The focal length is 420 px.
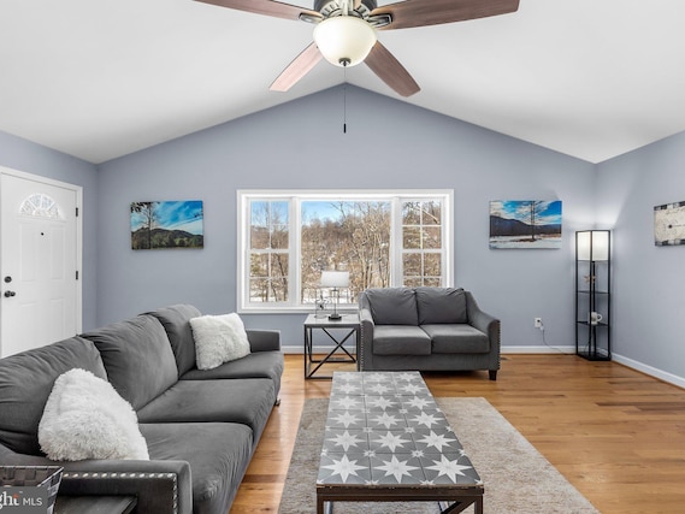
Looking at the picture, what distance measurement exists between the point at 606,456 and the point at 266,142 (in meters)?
4.46

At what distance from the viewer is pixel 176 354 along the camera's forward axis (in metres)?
2.79

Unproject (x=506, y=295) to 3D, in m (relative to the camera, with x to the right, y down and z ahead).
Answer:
(2.01, 0.47, 5.08)

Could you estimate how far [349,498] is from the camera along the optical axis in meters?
1.50

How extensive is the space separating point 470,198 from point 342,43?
353cm

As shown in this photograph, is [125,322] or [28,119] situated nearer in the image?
[125,322]

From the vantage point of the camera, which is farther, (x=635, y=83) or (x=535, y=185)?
(x=535, y=185)

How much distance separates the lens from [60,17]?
2670 mm

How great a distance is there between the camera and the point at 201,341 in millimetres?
2989

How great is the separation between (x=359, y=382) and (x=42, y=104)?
11.3 feet

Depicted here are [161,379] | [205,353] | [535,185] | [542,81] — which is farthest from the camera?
[535,185]

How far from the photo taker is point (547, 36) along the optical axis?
2.99 meters

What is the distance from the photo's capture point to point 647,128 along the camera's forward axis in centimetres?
391

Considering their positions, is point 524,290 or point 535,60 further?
point 524,290

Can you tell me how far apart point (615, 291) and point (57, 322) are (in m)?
6.19

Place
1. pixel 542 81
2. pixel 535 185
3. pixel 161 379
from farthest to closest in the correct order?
1. pixel 535 185
2. pixel 542 81
3. pixel 161 379

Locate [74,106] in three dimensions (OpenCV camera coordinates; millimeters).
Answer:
(-2363, -1325, 3709)

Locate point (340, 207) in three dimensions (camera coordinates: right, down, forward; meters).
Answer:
(-0.03, -0.62, 5.25)

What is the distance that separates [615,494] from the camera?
6.92ft

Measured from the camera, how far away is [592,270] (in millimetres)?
4932

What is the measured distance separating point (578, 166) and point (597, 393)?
278cm

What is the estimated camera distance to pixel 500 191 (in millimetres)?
5078

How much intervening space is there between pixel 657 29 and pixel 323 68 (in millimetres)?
2886
